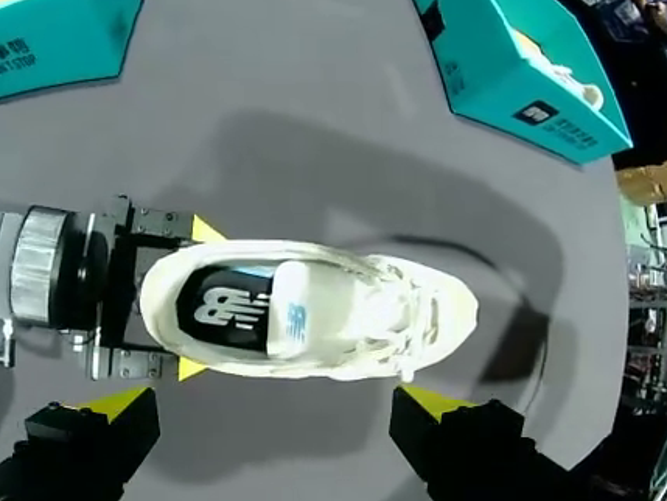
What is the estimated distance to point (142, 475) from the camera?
0.217 m

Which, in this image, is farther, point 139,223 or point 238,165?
point 238,165

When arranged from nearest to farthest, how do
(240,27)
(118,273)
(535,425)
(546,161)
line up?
1. (118,273)
2. (240,27)
3. (535,425)
4. (546,161)

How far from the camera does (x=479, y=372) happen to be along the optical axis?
0.355 metres

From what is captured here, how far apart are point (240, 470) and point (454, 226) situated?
342 mm

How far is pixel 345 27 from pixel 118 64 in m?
0.276

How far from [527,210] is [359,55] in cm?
30.8

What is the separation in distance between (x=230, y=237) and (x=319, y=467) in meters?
0.242

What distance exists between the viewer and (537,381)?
396 mm

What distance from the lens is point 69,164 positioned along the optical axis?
23.3 centimetres

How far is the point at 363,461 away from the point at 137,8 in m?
0.575

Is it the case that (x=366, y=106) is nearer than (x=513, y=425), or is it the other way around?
(x=513, y=425)

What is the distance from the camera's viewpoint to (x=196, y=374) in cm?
25.2

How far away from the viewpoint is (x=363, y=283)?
8.94 inches

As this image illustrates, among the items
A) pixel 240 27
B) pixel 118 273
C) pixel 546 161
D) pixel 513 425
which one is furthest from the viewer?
pixel 546 161

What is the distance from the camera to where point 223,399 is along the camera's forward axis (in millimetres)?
257

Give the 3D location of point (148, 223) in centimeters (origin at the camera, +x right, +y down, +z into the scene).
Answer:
(-13.6, -2.2, 21.6)

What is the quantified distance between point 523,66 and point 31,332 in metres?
0.559

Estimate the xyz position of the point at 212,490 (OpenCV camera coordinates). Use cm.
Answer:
(-10.6, 23.1, 23.8)

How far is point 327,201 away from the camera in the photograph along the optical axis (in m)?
0.313

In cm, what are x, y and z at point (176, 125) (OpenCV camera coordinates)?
(-14.5, -12.3, 27.4)

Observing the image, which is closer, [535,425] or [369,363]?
[369,363]

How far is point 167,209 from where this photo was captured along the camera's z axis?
26.2 centimetres
